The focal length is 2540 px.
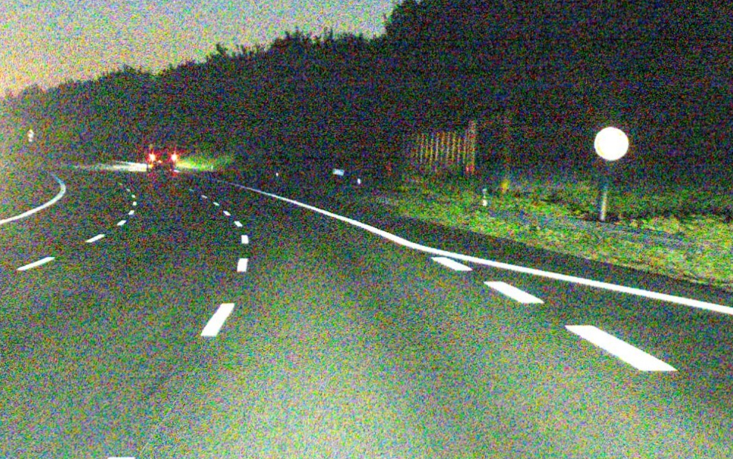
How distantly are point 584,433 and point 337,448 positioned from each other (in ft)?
5.52

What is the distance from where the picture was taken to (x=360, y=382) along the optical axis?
62.2 feet

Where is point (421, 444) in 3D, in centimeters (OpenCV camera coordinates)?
(31, 123, 1467)

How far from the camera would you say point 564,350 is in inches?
898

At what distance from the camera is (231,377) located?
1930 cm

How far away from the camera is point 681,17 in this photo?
66.7 metres

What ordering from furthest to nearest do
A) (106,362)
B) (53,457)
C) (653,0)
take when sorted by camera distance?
(653,0)
(106,362)
(53,457)

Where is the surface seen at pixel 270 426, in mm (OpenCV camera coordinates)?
(-595, 1209, 15739)

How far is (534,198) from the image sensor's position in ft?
234

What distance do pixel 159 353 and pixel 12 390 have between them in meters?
3.82

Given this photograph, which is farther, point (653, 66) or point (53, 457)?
point (653, 66)

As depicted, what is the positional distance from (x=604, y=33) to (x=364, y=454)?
181 feet

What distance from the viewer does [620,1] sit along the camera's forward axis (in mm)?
67989

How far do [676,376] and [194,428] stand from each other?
17.1 ft

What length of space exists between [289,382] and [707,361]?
4119 mm

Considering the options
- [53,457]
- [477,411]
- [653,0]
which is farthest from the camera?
[653,0]

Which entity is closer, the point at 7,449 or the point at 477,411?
the point at 7,449

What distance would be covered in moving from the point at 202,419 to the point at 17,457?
246cm

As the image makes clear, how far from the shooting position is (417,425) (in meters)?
15.9

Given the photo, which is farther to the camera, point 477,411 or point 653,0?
point 653,0

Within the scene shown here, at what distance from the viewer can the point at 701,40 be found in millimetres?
60062

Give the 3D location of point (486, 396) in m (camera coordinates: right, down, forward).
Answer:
(0.84, 1.17, 17.83)

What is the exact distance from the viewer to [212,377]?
19094mm
